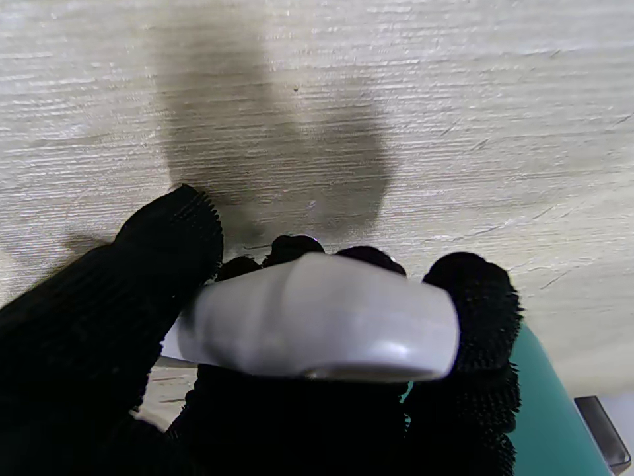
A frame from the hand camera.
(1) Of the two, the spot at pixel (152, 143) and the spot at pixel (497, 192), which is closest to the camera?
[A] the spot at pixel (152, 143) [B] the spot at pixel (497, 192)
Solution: A
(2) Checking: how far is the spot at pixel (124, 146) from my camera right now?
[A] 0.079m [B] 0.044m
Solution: A
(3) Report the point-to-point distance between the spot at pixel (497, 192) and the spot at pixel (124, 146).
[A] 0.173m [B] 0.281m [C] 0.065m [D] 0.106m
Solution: D
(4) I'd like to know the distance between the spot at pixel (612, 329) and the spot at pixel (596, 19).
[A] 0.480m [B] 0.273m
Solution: B
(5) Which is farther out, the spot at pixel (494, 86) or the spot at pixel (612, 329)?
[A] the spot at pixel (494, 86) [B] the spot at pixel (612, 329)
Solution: B
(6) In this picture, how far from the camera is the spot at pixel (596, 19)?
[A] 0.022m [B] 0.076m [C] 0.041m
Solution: B
